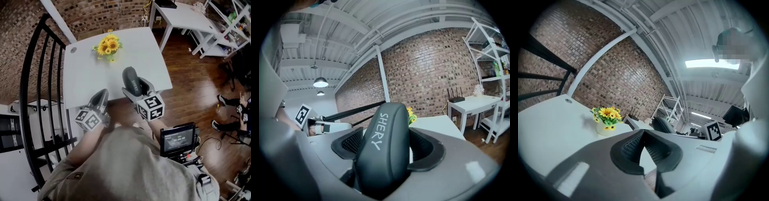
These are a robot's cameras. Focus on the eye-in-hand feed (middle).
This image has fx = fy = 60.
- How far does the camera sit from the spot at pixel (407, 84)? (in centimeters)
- 119 cm.
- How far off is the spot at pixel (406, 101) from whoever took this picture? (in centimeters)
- 125 cm.
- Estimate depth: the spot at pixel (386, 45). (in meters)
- 1.29 m.
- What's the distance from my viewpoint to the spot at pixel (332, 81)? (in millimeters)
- 3076 mm.
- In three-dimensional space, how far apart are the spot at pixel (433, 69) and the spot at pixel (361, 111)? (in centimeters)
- 151 cm.
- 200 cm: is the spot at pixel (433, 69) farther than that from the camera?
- Nope.
